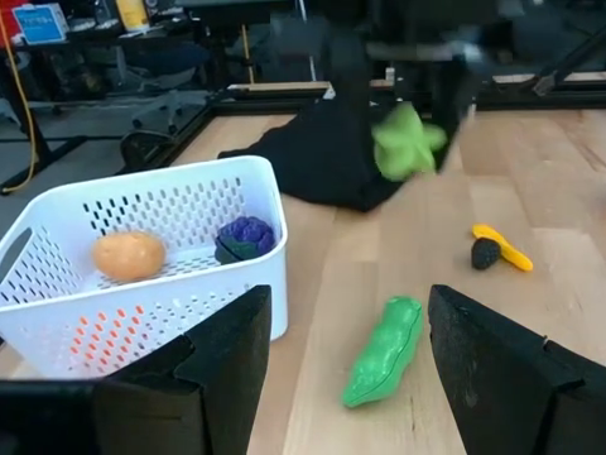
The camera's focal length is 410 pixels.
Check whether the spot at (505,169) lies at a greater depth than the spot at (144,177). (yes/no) Yes.
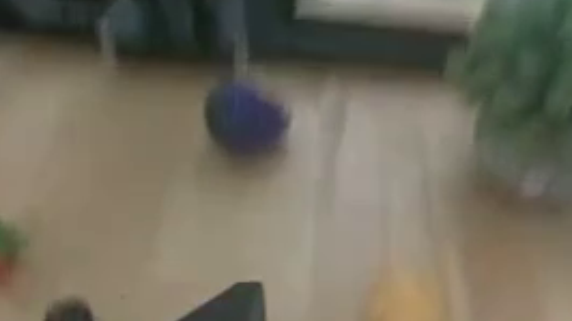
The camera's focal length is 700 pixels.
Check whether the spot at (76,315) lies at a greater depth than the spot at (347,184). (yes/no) No.
